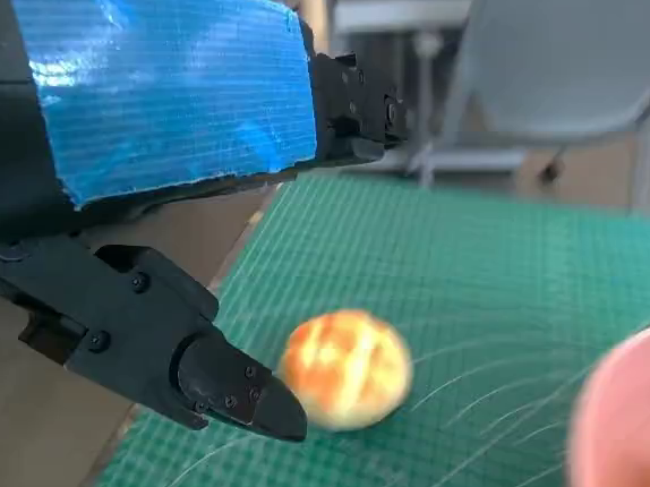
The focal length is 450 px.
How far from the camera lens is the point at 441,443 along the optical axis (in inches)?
10.33

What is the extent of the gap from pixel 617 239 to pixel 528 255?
75 millimetres

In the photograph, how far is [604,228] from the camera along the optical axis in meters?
0.371

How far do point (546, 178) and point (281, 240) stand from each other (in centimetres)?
132.9

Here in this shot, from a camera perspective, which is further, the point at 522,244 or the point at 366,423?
the point at 522,244

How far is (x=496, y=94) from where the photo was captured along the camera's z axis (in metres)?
0.827

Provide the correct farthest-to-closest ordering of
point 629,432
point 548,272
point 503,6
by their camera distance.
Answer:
point 503,6 > point 548,272 > point 629,432

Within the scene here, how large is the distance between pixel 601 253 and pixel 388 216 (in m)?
0.172

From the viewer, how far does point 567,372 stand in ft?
0.941

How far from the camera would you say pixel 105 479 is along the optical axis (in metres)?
0.262

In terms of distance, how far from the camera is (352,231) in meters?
0.393

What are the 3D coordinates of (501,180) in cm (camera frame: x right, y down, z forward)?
(58.4, -20.9, 148.0)

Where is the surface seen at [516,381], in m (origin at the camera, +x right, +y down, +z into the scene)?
(0.123, 0.088, 0.286)

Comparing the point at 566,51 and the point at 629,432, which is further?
the point at 566,51

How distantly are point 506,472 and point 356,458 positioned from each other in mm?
84

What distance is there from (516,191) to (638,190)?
1.103ft

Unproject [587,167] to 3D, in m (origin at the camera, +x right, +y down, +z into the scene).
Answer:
(0.869, -0.254, 1.479)

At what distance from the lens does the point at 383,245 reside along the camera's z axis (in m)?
0.379

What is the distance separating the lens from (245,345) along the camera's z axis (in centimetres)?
32.0

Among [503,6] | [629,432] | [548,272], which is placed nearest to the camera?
[629,432]

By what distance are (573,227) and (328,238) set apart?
20.6 centimetres

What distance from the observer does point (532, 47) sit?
2.457 ft
